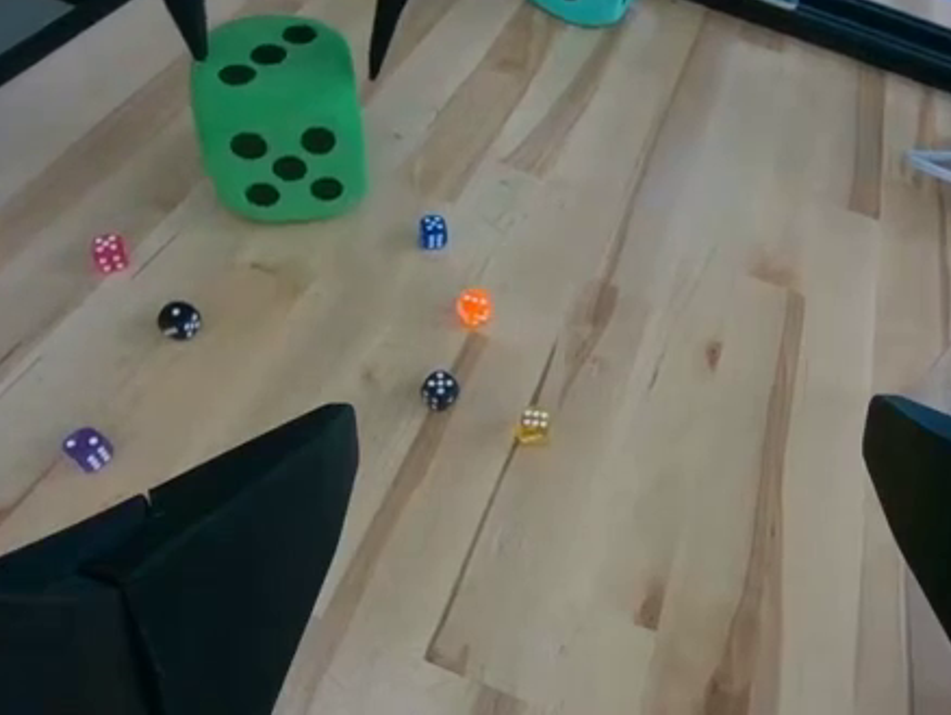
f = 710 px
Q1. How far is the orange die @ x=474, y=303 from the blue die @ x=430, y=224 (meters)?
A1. 0.057

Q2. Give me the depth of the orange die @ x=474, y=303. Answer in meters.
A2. 0.369

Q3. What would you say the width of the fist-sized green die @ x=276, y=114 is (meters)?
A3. 0.076

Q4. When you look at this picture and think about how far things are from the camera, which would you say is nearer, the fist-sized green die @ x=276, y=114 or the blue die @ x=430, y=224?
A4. fist-sized green die

